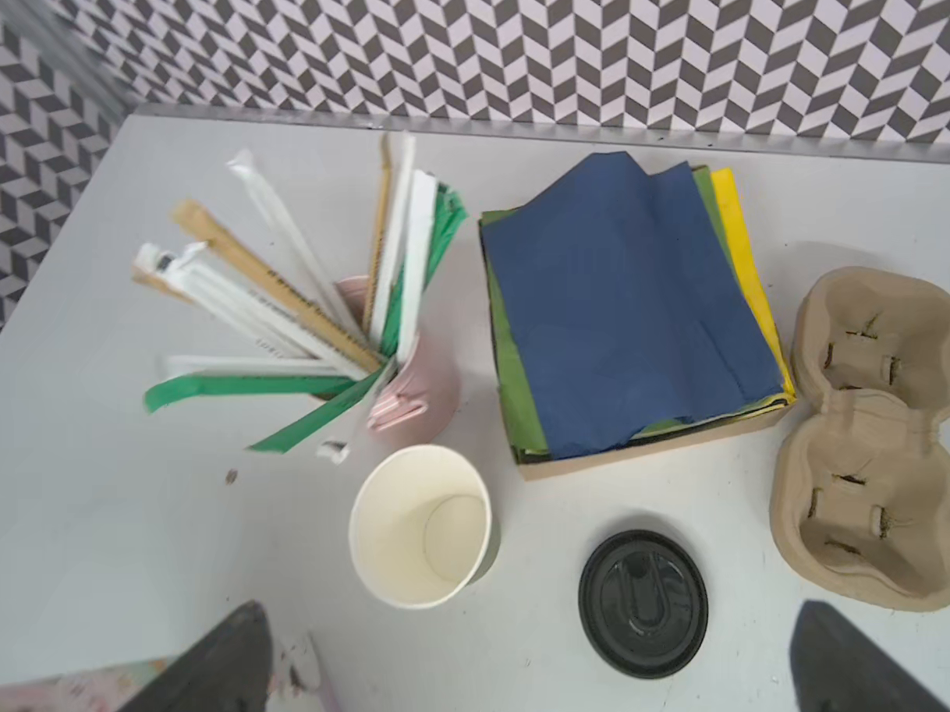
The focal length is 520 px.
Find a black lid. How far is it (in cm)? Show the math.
Position in the image: (640, 579)
Opposite edges: (579, 604), (707, 604)
Span in pixels = 707 − 579 = 128 px
Real span ≈ 8.3 cm
Distance from the camera = focal length × real span ÷ span in pixels = 520 × 8.3 ÷ 128 = 33.7 cm
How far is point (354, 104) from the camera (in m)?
0.577
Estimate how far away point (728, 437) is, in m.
0.411
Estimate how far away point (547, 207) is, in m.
0.407
